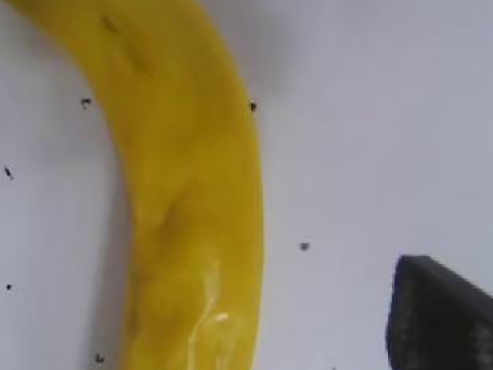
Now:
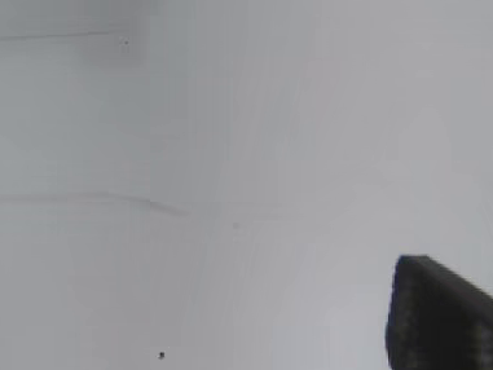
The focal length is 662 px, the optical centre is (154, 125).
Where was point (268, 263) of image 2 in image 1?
out of view
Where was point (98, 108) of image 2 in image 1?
out of view
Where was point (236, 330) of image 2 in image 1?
[351, 80]
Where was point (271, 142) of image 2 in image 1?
out of view
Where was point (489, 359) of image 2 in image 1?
on the gripper
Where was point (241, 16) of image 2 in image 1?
out of view
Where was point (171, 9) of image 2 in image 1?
out of view
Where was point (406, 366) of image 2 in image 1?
on the gripper
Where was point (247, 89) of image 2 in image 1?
out of view
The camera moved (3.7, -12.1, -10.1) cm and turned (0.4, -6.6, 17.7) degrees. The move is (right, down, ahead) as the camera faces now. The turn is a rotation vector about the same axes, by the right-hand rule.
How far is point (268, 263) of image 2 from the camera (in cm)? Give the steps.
Match in image 1: out of view, so can't triangulate
Depth by eye ≈ 28.6 cm
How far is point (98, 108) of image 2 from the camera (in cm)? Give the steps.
Match in image 1: out of view, so can't triangulate
Depth by eye ≈ 28.6 cm
